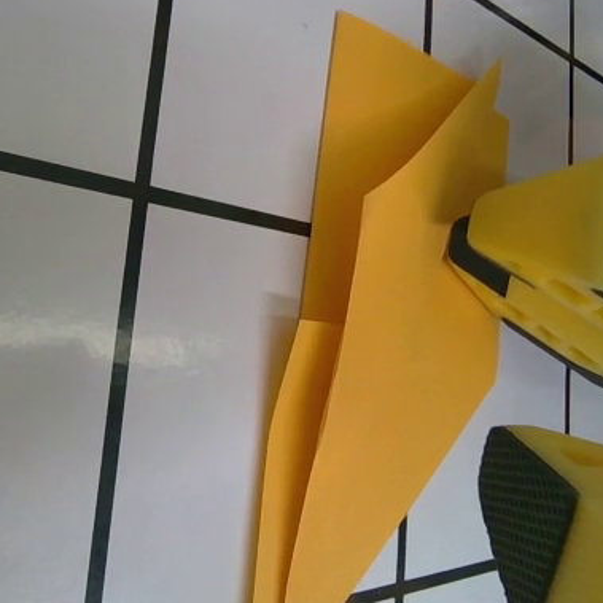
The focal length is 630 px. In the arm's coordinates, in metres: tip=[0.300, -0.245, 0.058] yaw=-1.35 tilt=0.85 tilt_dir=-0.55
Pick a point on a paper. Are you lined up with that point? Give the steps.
Paper: at (414, 137)
Spot straight below the gripper: (90, 407)
Error right in the picture ~ 0.110 m
Error up in the picture ~ 0.074 m
Picture right, in the arm's axes = (cos(yaw), sin(yaw)) = (cos(-1.35), sin(-1.35)) = (0.219, -0.976)
Picture up, in the arm's axes = (-sin(yaw), cos(yaw)) = (0.976, 0.219)
Move = error right * picture right + error up * picture up = 0.110 * (0.219, -0.976) + 0.074 * (0.976, 0.219) = (0.096, -0.091) m
Goal = tip + move = (0.300, -0.245) + (0.096, -0.091) = (0.396, -0.336) m
Length of the move = sqrt(0.096**2 + (-0.091)**2) = 0.132 m
Lined up (within 0.02 m)? 0.132 >= 0.02, so no
